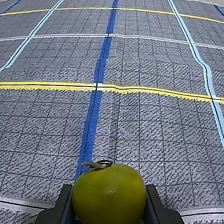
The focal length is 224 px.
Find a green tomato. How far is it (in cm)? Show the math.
Position in the image: (108, 199)
Opposite edges: (72, 189), (144, 209)
Span in the image = sqrt((144 - 72)**2 + (209 - 189)**2) = 75 px
Actual span ~ 3.5 cm
Distance = focal length * actual span / span in the image = 224 * 3.5 / 75 = 10.5 cm
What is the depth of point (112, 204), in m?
0.096
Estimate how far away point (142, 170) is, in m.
0.138
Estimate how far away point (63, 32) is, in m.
0.265
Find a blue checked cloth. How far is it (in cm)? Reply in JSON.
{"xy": [146, 69], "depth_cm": 20.7}
